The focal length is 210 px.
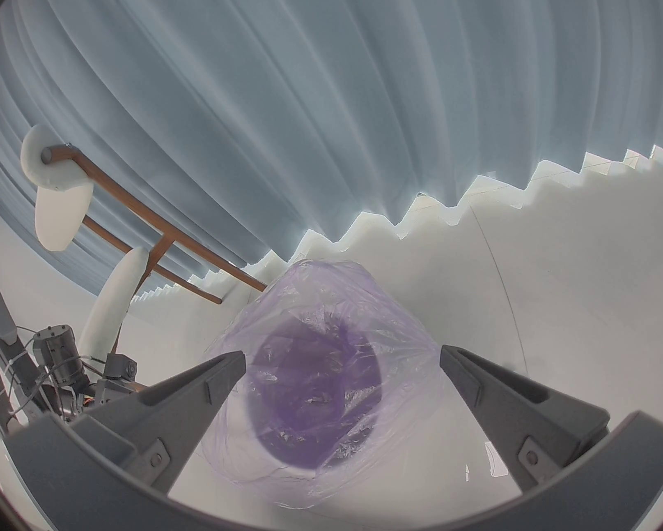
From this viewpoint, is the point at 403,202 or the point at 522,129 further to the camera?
the point at 403,202

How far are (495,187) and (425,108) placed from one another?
35.6 centimetres

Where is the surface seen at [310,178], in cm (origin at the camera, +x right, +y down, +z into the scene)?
(-5.7, -22.2, 52.1)

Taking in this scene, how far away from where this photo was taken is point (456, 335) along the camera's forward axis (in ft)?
1.301

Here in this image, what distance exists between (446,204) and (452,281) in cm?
21.4

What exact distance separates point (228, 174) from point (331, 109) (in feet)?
1.106

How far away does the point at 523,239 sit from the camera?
1.313 ft

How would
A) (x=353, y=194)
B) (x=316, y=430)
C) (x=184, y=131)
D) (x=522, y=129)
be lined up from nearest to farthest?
1. (x=316, y=430)
2. (x=522, y=129)
3. (x=184, y=131)
4. (x=353, y=194)

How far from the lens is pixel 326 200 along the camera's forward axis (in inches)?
22.88

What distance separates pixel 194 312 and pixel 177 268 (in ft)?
0.770

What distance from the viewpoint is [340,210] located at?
0.627 meters

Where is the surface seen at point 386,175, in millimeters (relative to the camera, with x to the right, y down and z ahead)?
(130, -213, 464)

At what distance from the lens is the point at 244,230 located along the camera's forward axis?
0.721 m

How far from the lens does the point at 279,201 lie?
65.9 cm

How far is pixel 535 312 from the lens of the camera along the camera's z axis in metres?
0.323

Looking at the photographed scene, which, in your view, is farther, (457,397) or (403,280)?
(403,280)

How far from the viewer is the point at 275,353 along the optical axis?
0.306 m

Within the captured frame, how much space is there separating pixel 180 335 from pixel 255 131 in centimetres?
101.7

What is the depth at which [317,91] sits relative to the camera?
33.0 cm

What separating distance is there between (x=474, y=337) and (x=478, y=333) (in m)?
0.011

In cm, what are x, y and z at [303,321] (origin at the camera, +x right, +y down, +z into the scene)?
(-4.0, 7.9, 29.6)

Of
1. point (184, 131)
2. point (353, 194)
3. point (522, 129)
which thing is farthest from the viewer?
point (353, 194)

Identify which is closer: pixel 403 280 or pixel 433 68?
pixel 433 68
